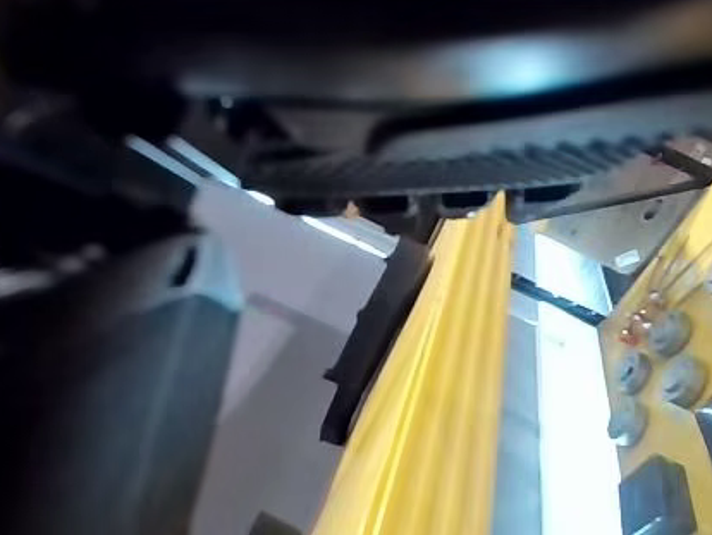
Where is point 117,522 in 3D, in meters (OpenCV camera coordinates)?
(-0.023, 0.025, 0.051)

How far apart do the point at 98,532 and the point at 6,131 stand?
3.8 centimetres

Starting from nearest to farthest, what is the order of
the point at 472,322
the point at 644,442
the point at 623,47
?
the point at 623,47, the point at 472,322, the point at 644,442

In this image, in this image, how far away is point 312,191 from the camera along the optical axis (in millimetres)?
74

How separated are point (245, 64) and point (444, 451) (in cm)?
19.0

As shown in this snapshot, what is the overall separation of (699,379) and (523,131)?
0.926 metres

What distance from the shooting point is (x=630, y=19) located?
0.045m

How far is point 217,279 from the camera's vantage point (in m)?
0.063

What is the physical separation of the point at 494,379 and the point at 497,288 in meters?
0.083

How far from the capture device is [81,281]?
0.042 m

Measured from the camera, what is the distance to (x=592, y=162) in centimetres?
6.2

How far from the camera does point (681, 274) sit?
982 mm

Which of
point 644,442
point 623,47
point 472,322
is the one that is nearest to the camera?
point 623,47

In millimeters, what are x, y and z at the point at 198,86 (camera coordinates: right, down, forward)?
(-15, -17, 51)

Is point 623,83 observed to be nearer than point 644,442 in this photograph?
Yes

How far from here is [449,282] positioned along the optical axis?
1.010 feet

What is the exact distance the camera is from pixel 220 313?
62mm

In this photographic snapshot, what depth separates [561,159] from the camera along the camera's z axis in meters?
0.061

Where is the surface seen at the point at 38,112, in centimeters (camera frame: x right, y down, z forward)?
(-3.1, -1.5, 5.2)

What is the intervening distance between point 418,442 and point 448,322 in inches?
3.30

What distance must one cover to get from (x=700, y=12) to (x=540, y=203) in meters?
0.043

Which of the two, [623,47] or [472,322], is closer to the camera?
[623,47]

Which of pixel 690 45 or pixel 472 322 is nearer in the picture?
pixel 690 45
